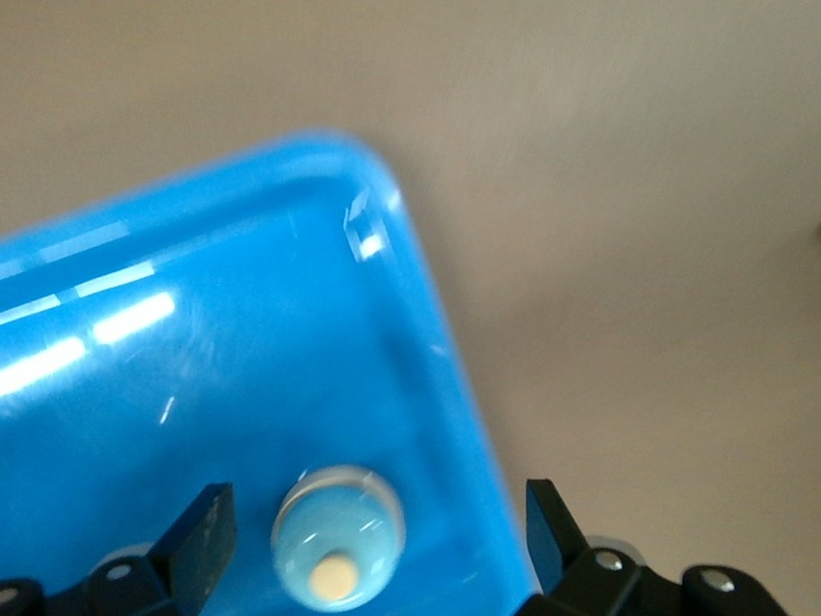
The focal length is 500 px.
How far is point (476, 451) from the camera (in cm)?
22.3
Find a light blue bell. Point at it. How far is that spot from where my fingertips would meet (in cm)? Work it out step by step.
Where the fingertips would meet: pixel (380, 490), depth ~ 16.4 cm
Light blue bell: pixel (338, 539), depth ~ 21.9 cm
Forward = object depth - fingertip depth = 21.9 - 16.4 = 5.5 cm
Right of the fingertips ~ -2.3 cm
Down from the fingertips ~ 4.2 cm
Total distance = sqrt(forward**2 + right**2 + down**2) = sqrt(5.5**2 + (-2.3)**2 + 4.2**2) = 7.3 cm
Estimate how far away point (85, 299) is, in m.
0.227
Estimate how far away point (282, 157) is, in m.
0.199
